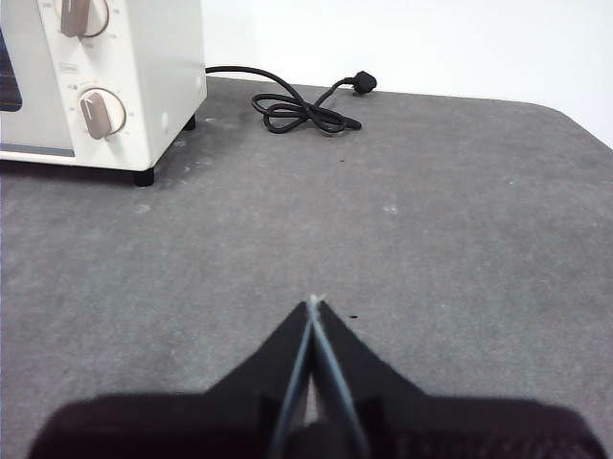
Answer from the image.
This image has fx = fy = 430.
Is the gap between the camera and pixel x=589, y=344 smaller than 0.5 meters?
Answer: yes
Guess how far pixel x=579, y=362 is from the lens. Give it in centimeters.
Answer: 27.4
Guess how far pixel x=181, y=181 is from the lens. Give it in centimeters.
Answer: 42.1
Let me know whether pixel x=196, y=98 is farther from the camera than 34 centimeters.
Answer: yes
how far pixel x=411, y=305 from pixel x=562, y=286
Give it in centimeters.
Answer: 12.7
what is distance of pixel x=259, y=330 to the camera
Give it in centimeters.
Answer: 27.4
